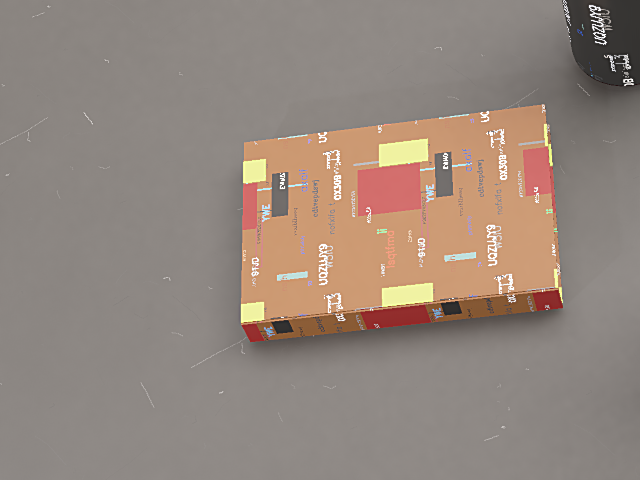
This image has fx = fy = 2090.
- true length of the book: 18 centimetres
